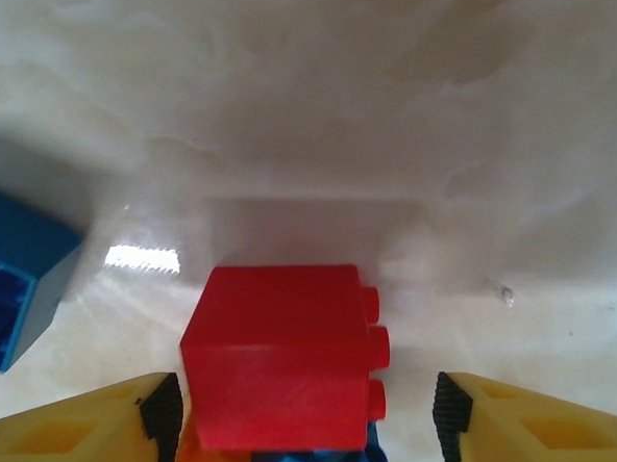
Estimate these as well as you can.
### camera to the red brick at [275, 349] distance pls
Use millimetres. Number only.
82

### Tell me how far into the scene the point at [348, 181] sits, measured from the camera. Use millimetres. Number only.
99

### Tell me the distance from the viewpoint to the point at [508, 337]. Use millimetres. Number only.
117

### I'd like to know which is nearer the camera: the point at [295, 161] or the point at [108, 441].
point at [108, 441]

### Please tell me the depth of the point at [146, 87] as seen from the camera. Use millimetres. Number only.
91

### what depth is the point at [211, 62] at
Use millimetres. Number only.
88

